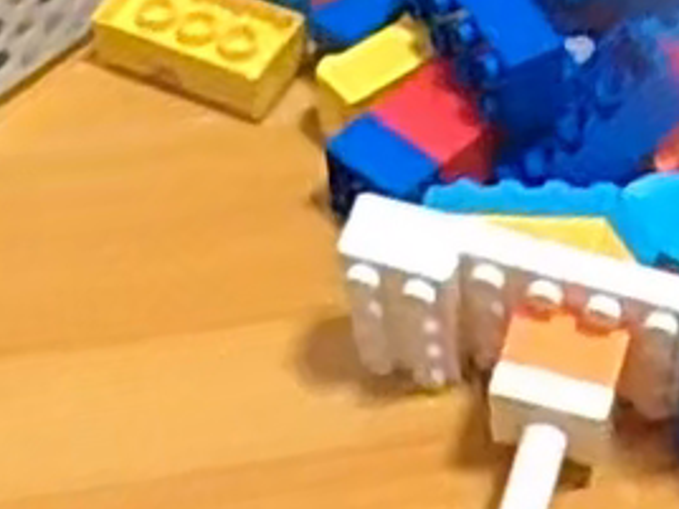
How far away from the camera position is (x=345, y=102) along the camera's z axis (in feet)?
1.78

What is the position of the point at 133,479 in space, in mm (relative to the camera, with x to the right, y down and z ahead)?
(-59, 65, 507)

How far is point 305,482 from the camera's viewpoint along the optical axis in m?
0.50

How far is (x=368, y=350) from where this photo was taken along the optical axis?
0.50m

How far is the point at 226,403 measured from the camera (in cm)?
51.6

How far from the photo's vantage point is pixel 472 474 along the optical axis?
0.49 m

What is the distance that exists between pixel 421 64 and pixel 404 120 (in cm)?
2.3

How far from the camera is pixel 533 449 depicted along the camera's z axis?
0.45m

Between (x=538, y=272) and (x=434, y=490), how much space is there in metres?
0.07

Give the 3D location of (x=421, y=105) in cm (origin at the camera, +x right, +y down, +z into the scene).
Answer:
(2.6, -4.7, 53.6)

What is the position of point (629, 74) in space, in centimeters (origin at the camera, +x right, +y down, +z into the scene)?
(8.8, -5.5, 51.5)

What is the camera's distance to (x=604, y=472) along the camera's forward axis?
48.3 cm

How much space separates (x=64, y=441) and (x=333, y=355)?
0.08 metres

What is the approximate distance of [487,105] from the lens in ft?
1.70

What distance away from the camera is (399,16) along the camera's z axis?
549 mm

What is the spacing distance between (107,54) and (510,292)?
19.3cm
